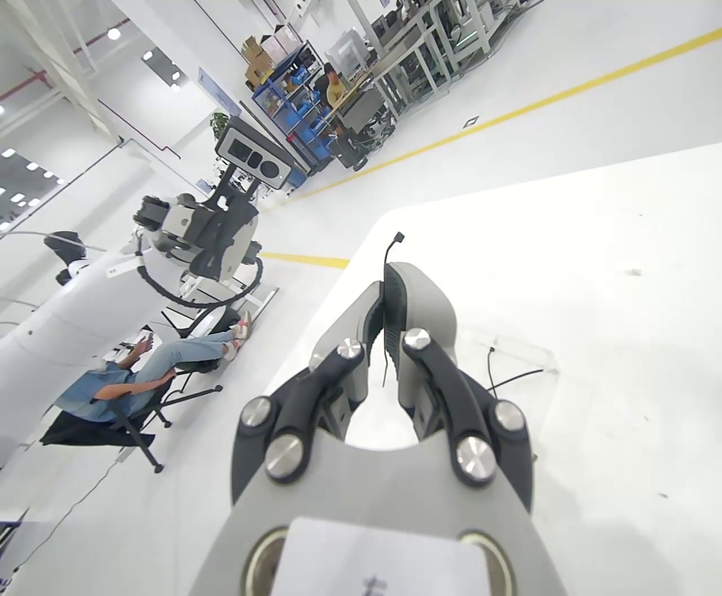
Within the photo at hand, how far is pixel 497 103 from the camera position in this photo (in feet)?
7.033

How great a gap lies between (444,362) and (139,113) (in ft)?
25.161

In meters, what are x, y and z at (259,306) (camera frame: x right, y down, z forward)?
(-1.308, 0.298, 2.668)

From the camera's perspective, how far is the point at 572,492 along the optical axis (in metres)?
0.193

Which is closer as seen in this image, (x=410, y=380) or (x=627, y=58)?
(x=410, y=380)

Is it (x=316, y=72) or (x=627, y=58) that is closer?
(x=627, y=58)

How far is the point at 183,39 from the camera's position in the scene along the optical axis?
3.453 metres

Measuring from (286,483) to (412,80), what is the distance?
14.154ft

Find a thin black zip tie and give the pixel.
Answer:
(398, 236)

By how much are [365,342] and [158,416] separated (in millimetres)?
3202

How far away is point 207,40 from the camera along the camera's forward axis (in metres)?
3.623

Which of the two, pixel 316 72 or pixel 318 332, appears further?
pixel 316 72

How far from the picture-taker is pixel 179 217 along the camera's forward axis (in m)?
0.173

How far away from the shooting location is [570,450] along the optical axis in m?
0.207

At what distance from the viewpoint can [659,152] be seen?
102.7cm

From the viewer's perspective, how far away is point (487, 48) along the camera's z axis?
109.63 inches

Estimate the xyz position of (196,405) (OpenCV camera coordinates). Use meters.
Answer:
(-1.647, 1.122, 2.227)

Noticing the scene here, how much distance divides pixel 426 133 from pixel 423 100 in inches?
38.21
